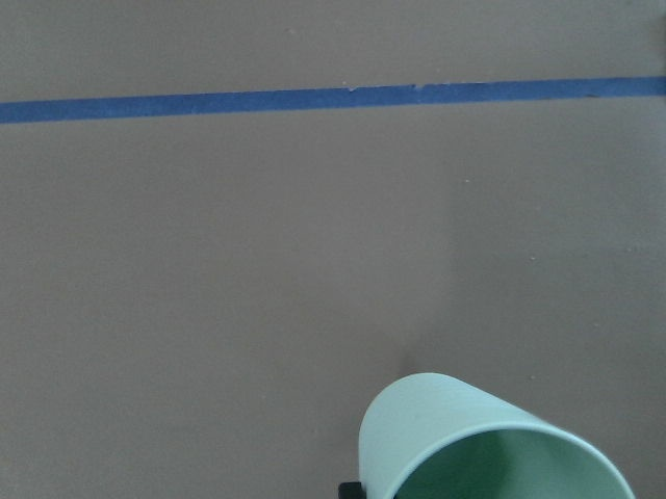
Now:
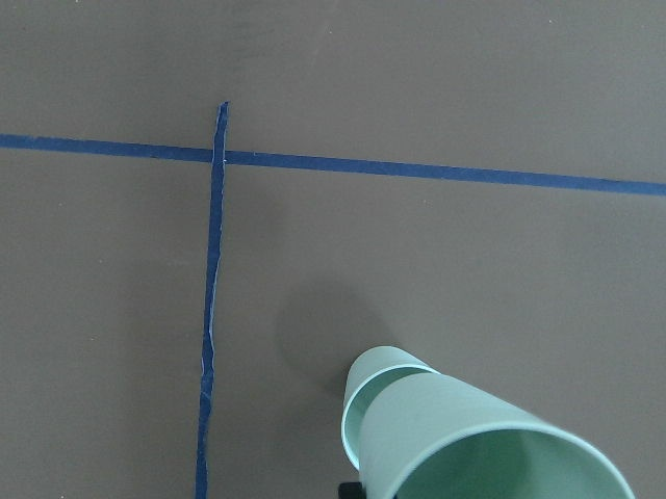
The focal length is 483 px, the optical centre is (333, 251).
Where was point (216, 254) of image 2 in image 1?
out of view
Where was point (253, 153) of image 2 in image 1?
out of view
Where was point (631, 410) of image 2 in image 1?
out of view
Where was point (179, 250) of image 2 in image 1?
[641, 226]
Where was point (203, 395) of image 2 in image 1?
out of view
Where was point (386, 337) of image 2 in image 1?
out of view
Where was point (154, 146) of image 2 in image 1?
[589, 80]
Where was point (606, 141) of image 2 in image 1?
out of view
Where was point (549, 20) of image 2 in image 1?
out of view
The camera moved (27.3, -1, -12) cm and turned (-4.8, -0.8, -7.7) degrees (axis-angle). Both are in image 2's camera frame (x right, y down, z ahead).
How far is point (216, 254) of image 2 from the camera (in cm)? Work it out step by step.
Match in image 1: out of view, so can't triangulate
Depth: about 36.0 cm
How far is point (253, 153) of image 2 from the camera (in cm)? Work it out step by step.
Match in image 1: out of view, so can't triangulate
Depth: about 35.6 cm
